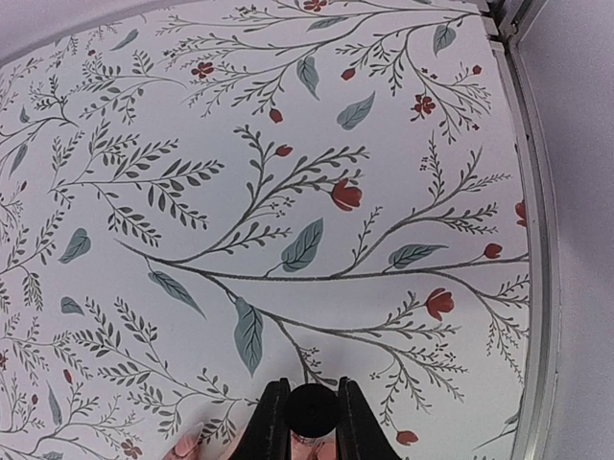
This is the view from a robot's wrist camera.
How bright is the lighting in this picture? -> Rather dim and muted
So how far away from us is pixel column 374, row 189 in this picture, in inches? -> 6.6
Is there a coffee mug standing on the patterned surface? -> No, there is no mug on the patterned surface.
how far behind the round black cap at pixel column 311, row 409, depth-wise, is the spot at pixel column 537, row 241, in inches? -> 3.8
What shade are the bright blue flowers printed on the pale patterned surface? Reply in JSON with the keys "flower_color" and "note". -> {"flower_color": "red", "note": "The printed flowers are red, not bright blue."}
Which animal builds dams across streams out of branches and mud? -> The beaver
